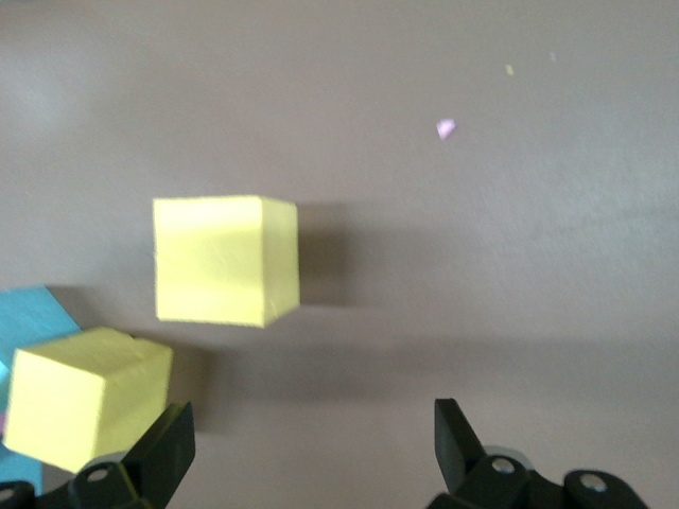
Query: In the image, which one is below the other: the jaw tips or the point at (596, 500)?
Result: the point at (596, 500)
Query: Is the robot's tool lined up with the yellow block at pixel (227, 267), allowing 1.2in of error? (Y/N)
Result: N
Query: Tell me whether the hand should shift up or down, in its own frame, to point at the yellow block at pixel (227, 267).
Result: up
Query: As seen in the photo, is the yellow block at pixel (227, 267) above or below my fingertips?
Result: above
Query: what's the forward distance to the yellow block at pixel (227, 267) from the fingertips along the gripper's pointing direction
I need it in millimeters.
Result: 56mm
